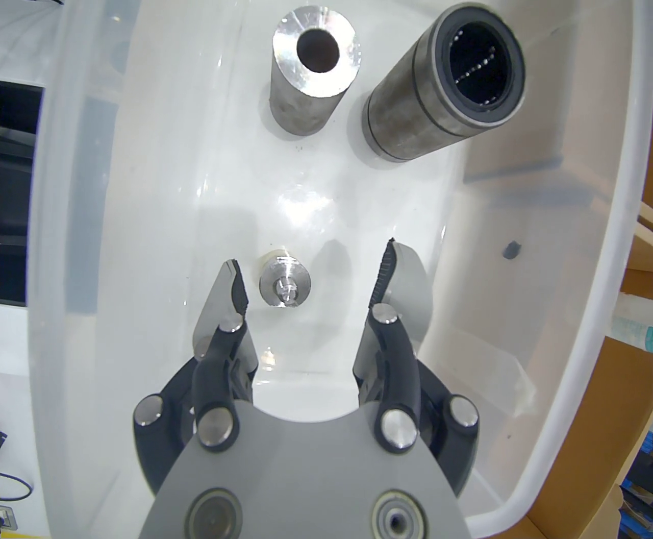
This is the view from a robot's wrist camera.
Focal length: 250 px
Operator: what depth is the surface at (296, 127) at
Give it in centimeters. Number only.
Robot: 14.0
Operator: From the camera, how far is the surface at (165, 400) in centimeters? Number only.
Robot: 6.9
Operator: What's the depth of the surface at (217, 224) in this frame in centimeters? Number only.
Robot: 15.0
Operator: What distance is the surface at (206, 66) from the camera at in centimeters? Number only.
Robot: 13.5
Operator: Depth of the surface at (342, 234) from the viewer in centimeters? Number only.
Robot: 16.7
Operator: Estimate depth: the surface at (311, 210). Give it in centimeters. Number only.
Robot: 16.0
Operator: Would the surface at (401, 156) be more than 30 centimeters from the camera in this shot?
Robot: no
